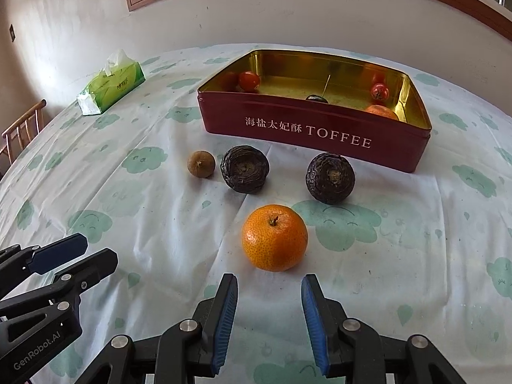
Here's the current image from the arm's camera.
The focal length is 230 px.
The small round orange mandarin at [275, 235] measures 3.9 centimetres across.
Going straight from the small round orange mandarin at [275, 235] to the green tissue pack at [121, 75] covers 47.1 centimetres.
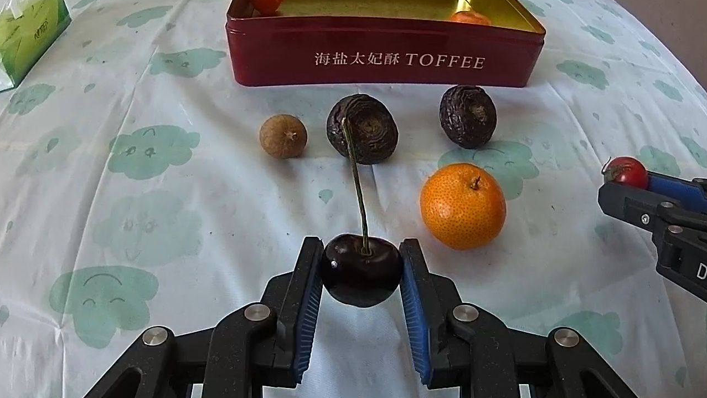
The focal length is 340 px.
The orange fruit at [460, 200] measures 3.8 centimetres across.
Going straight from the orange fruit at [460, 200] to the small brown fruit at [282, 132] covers 9.4 centimetres.
